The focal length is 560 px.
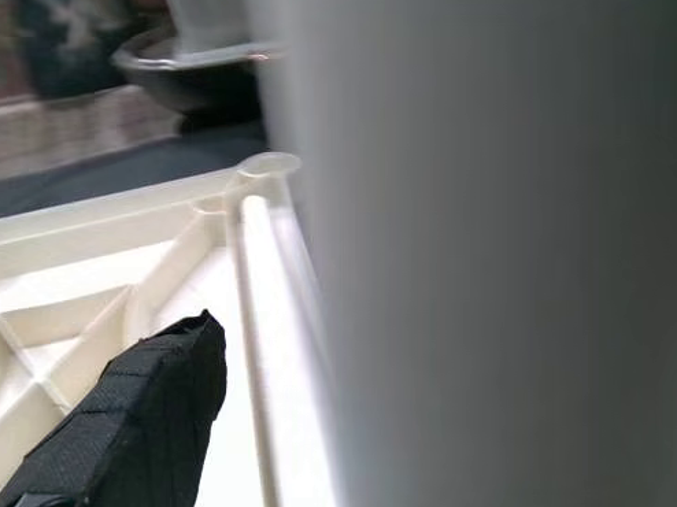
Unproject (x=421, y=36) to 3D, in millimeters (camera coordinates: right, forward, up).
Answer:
(11, 75, 29)

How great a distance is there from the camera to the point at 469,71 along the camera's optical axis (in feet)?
0.23

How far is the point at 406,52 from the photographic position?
0.08 m

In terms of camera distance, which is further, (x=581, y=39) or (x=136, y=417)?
(x=136, y=417)

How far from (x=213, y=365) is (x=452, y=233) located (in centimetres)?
5.1

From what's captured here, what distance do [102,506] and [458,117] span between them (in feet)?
0.20

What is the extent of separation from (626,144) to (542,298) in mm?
24

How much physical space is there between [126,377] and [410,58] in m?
0.06

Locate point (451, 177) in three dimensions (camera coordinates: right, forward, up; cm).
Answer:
(1.5, 7.4, 1.0)

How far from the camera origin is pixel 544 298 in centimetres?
5.0

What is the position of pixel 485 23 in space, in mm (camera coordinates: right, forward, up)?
(18, 66, 27)

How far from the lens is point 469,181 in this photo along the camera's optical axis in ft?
0.24

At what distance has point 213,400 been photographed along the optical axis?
0.09m

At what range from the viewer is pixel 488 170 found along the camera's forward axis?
0.07 meters

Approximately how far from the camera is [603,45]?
43 millimetres

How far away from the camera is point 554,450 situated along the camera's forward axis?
0.175 ft

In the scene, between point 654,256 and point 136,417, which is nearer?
point 654,256

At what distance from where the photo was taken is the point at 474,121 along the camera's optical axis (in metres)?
0.07

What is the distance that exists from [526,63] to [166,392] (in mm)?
62

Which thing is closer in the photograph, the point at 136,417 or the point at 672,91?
the point at 672,91
